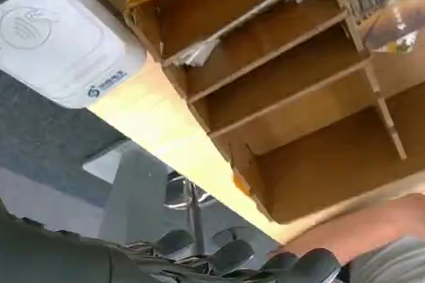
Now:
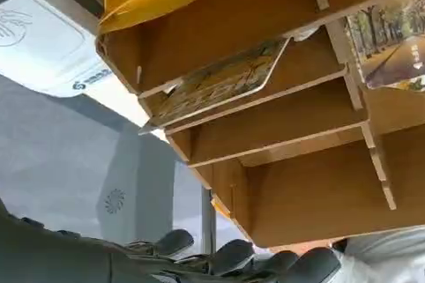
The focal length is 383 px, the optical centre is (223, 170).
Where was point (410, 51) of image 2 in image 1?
[393, 13]
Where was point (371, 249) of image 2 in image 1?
[376, 277]
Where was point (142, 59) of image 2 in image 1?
[163, 36]
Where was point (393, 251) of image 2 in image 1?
[398, 276]
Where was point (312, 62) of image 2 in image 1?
[315, 15]
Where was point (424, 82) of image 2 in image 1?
[408, 43]
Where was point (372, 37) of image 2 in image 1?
[360, 5]
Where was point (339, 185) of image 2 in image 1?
[349, 150]
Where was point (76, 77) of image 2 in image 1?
[92, 81]
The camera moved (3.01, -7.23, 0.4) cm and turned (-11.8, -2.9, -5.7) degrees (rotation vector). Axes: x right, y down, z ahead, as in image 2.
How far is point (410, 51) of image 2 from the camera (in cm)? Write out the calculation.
Same point in image 1: (393, 13)
Lens distortion: small
Corrected for the turn = (393, 13) rotated by (11.8, 2.9, 5.7) degrees = (459, -73)
Parallax in y = -73 − 51 = -124 px
Pixels from centre = -73 − 170 = -243 px
Depth = (focal length × move down − pixels from centre × move ahead) ÷ parallax = (383 × (-7.23) − (-243) × 0.4) ÷ (-124) = (-2769.09 − (-97.2)) ÷ (-124) = -2671.89 ÷ (-124) = 21.5 cm
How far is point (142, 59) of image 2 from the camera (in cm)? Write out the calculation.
Same point in image 1: (163, 36)
Lens distortion: small
Corrected for the turn = (163, 36) rotated by (11.8, 2.9, 5.7) degrees = (197, -65)
Parallax in y = -65 − 59 = -124 px
Pixels from centre = -65 − 170 = -235 px
Depth = (focal length × move down − pixels from centre × move ahead) ÷ parallax = (383 × (-7.23) − (-235) × 0.4) ÷ (-124) = (-2769.09 − (-94)) ÷ (-124) = -2675.09 ÷ (-124) = 21.6 cm
